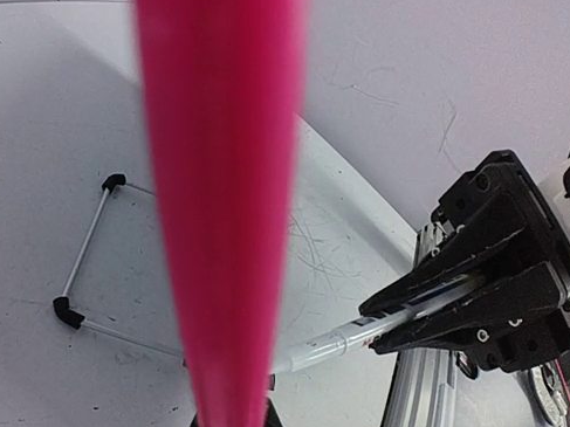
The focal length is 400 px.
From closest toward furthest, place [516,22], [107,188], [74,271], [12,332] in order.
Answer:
[12,332]
[74,271]
[107,188]
[516,22]

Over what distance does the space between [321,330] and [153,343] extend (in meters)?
0.186

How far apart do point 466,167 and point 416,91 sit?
174 mm

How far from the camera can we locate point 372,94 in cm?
72.7

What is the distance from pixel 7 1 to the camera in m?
0.427

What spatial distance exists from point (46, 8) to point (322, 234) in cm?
51.6

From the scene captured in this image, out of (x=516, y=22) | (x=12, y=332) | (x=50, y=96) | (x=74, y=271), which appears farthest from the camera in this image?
(x=516, y=22)

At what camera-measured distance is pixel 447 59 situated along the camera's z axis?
0.653 meters

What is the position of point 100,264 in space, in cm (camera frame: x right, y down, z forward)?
(-14.1, 4.0, 28.1)

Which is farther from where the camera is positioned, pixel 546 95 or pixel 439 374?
pixel 546 95

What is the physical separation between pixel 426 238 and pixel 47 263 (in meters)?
0.661

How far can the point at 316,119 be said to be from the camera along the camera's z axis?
79.2cm

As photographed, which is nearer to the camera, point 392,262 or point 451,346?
point 451,346

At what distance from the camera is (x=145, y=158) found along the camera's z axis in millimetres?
395

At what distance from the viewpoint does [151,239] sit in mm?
333

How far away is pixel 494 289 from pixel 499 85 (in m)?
0.645

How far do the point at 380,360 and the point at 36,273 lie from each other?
0.362 metres

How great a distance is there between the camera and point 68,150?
33.0cm

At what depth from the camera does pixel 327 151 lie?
0.724 m

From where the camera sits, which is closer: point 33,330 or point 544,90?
point 33,330

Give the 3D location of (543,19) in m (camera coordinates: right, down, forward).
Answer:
(0.474, -0.339, 0.557)

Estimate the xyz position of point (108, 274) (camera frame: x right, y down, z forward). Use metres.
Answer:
(-0.135, 0.047, 0.282)

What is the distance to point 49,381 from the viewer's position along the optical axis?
201 millimetres
